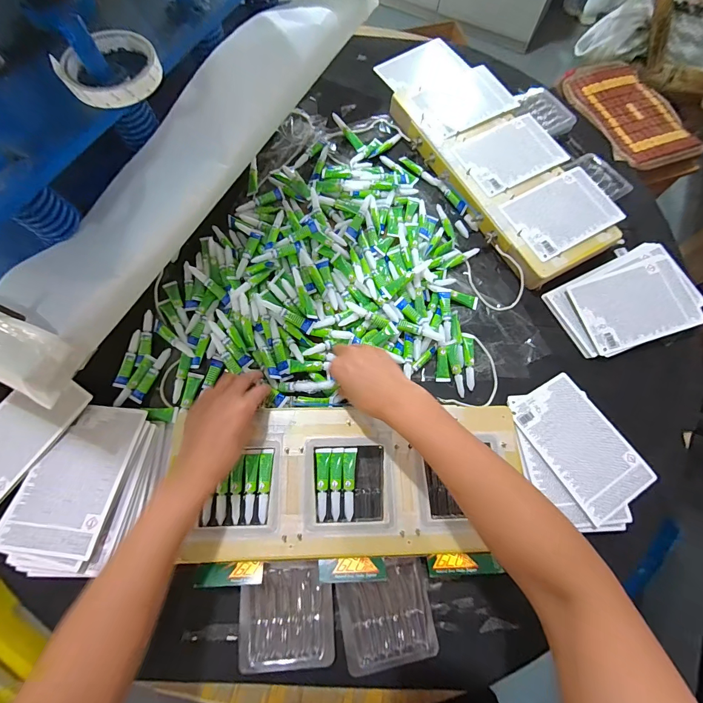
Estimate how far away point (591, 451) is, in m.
0.469
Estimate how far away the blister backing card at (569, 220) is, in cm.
56.4
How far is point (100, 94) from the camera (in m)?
0.343
